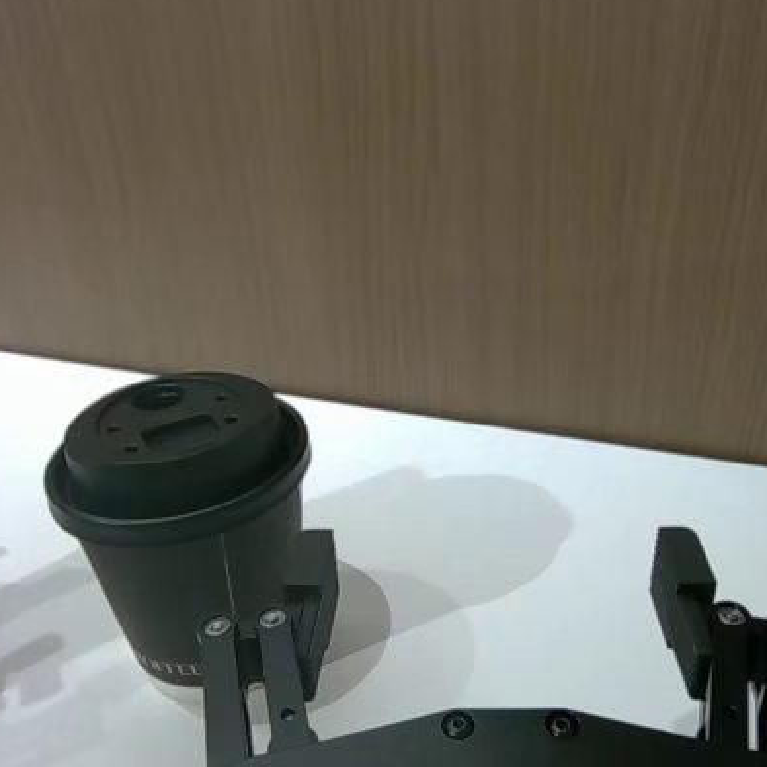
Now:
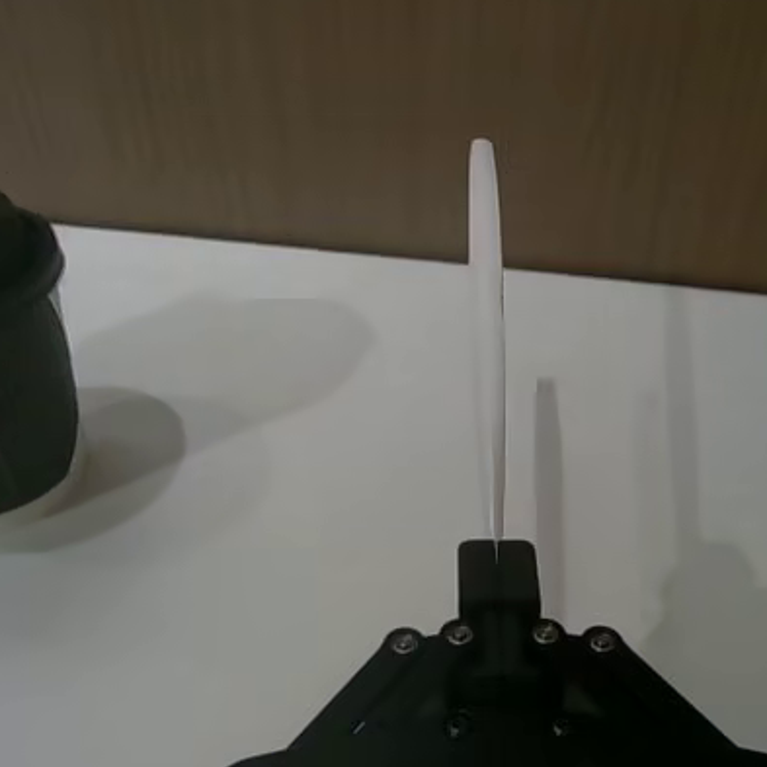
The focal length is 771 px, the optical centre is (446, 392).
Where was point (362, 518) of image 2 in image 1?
out of view
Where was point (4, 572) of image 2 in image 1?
out of view
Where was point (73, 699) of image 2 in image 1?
out of view
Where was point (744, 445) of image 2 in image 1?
out of view
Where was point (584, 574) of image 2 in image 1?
out of view
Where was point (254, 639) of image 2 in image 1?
out of view
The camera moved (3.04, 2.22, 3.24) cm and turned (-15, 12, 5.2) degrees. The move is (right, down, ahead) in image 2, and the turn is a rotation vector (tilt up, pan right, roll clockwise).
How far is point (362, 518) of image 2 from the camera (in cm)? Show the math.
Match in image 1: out of view, so can't triangulate
Depth ≈ 24.8 cm
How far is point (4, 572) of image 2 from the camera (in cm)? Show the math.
Match in image 1: out of view, so can't triangulate
Depth ≈ 22.8 cm
